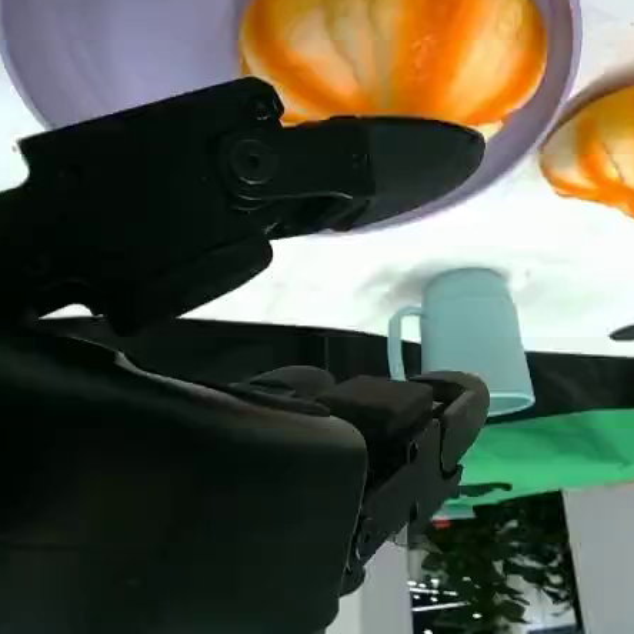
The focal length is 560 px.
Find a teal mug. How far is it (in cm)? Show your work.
Position in the image: (469, 316)
Edges: (389, 361), (518, 334)
Size in the image = sqrt((518 - 389)^2 + (361 - 334)^2) = 132 px
True size: about 9.5 cm
Distance = focal length * true size / size in the image = 560 * 9.5 / 132 = 40.3 cm
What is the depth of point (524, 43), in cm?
17.3
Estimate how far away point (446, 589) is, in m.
3.928
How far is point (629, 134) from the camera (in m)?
0.234
